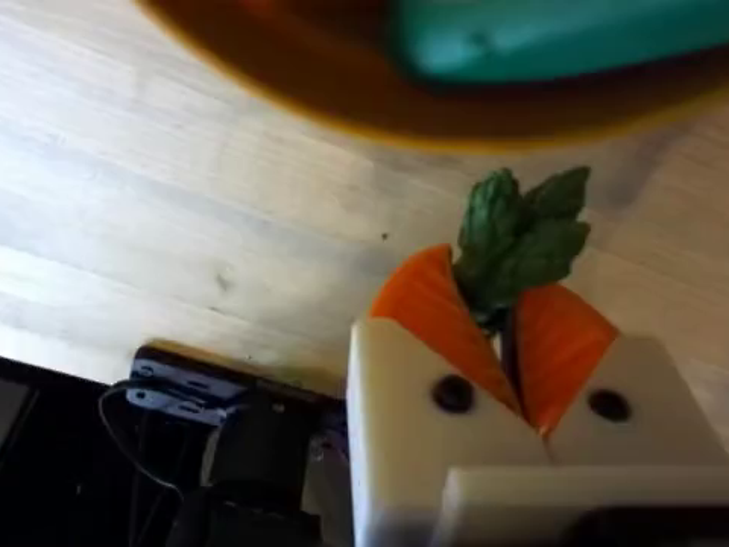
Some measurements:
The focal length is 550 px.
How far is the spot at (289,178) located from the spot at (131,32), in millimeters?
My estimate is 82 mm.
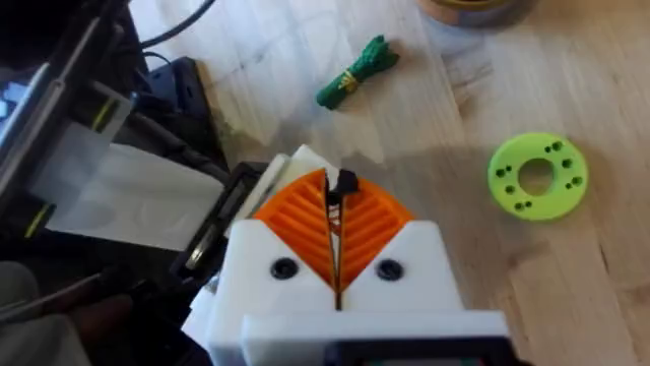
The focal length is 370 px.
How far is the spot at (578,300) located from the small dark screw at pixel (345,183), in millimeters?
My estimate is 343 mm.
